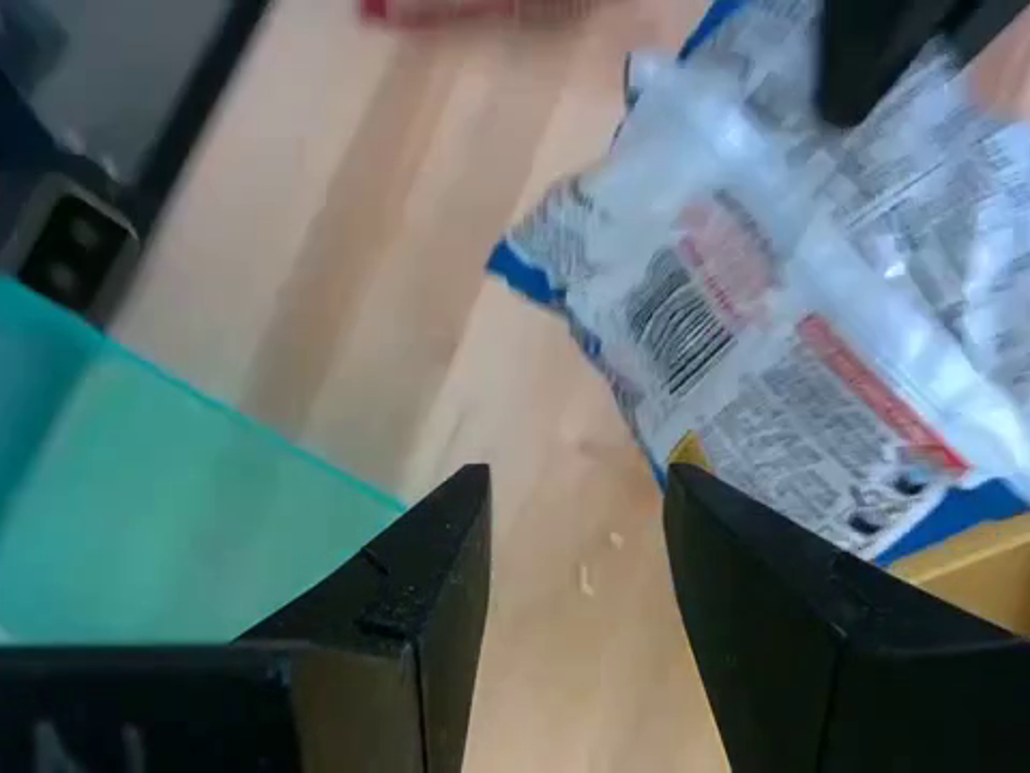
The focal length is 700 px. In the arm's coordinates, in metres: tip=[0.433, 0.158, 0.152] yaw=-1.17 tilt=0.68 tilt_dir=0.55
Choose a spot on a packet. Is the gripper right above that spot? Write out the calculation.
Packet: at (855, 368)
Where the gripper would land: (604, 562)
Offset right in the picture ≈ 0.042 m
Offset up in the picture ≈ 0.020 m
Picture right, in the arm's axes = (cos(yaw), sin(yaw)) = (cos(-1.17), sin(-1.17)) = (0.390, -0.921)
Picture up, in the arm's axes = (-sin(yaw), cos(yaw)) = (0.921, 0.390)
Move = offset right * picture right + offset up * picture up = 0.042 * (0.390, -0.921) + 0.020 * (0.921, 0.390) = (0.035, -0.031) m
New position = tip + move = (0.433, 0.158) + (0.035, -0.031) = (0.468, 0.127) m
Length of the move = sqrt(0.035^2 + (-0.031)^2) = 0.047 m
Lined up (within 0.02 m)? 0.047 >= 0.02, so no
